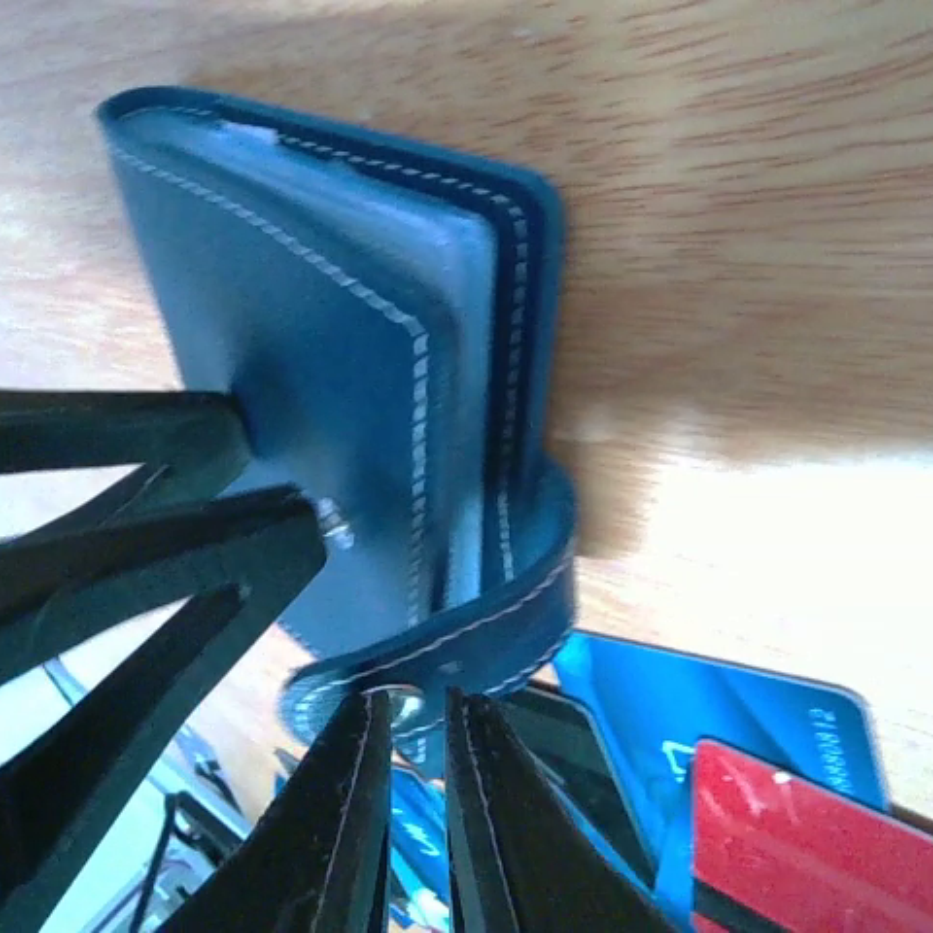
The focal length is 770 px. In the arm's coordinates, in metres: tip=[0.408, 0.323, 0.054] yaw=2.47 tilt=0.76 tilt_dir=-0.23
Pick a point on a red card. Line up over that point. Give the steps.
Red card: at (795, 856)
Going straight down, the gripper lands at: (426, 722)
Gap right in the picture ≈ 0.046 m
Gap up in the picture ≈ -0.039 m
Picture right, in the arm's axes = (cos(yaw), sin(yaw)) = (cos(2.47), sin(2.47)) = (-0.783, 0.622)
Picture up, in the arm's axes = (-sin(yaw), cos(yaw)) = (-0.622, -0.783)
Move = gap right × picture right + gap up × picture up = 0.046 × (-0.783, 0.622) + (-0.039) × (-0.622, -0.783) = (-0.012, 0.059) m
Goal = tip + move = (0.408, 0.323) + (-0.012, 0.059) = (0.396, 0.382) m
Distance to move = √((-0.012)² + 0.059²) = 0.060 m
Already lined up (within 0.02 m)? 0.060 ≥ 0.02, so no
